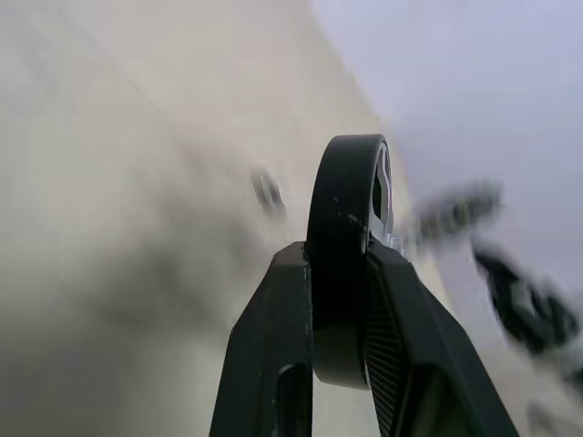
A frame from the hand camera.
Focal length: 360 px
Q1. In this picture, how far from the camera is the rotor seen at (347, 237)? (in centimetres) Digits only.
A1. 8.2

Q2. Kindly provide the distance between the rotor seen at (347, 237) and the spot at pixel (152, 201). (in centimetres) Digits only.
A2. 7.7

Q3. camera to the spot at pixel (248, 340) distance pls
(in centimetres) Digits only.
A3. 6.3

Q4. Distance from camera to the spot at pixel (287, 292): does it exceed 3.7 cm?
A4. Yep

